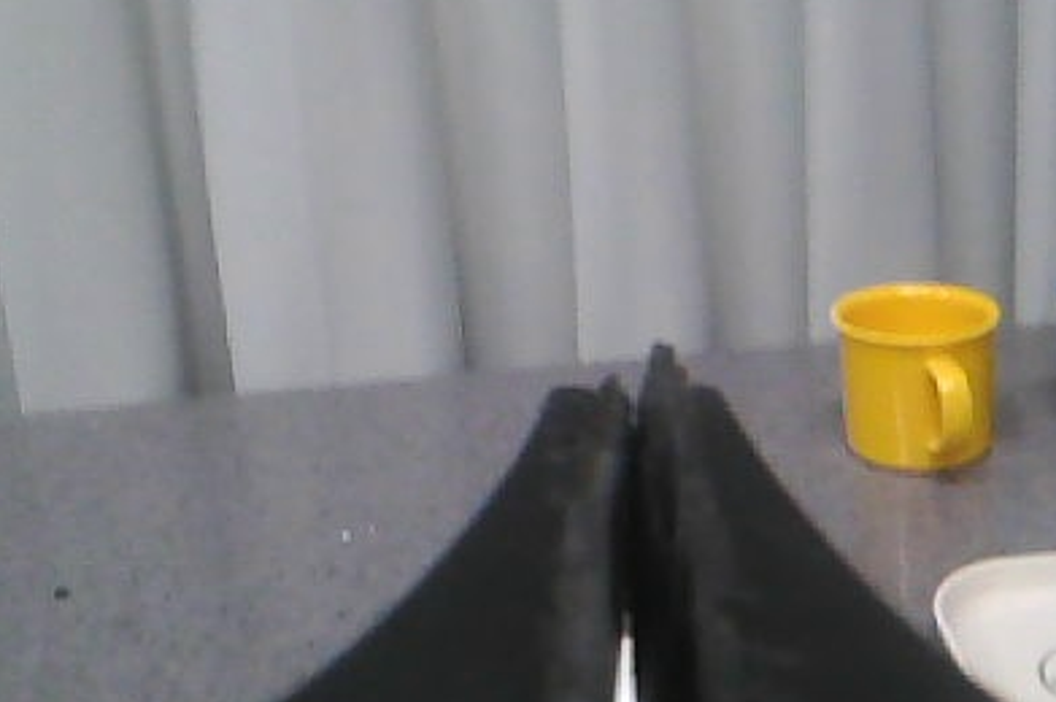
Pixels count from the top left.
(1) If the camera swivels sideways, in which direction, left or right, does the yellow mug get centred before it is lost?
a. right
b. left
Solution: a.
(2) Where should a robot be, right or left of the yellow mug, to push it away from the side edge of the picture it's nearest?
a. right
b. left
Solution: a.
